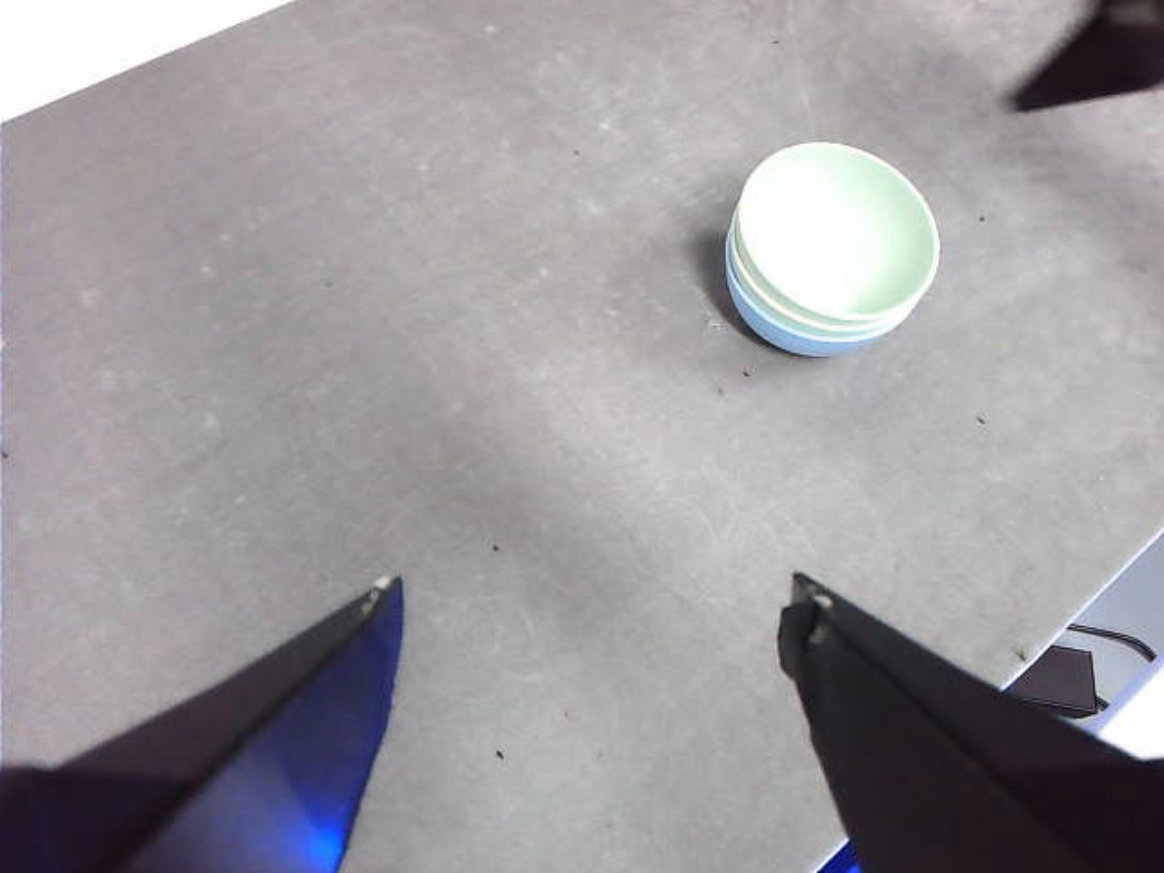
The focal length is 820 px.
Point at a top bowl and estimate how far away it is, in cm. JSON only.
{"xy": [839, 231], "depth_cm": 61.8}
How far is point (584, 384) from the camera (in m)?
0.58
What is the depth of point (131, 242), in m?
0.62
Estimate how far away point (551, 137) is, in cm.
69.4
